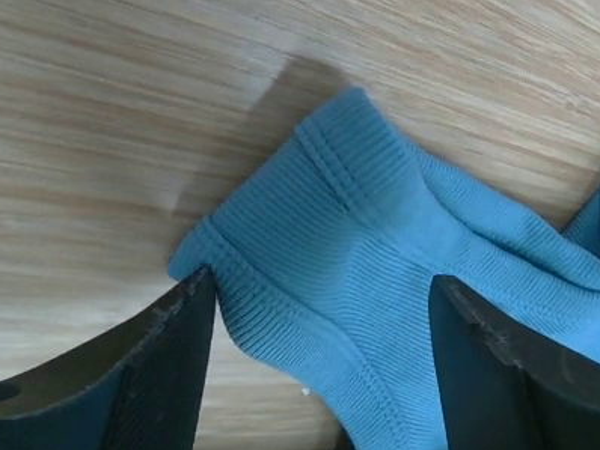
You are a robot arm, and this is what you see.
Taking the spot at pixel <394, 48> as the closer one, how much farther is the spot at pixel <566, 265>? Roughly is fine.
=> 41 millimeters
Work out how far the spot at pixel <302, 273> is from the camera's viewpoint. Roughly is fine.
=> 151 millimeters
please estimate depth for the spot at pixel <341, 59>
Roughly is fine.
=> 147 millimeters
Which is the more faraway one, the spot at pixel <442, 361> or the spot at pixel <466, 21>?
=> the spot at pixel <466, 21>
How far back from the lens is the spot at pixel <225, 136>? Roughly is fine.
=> 144 millimeters
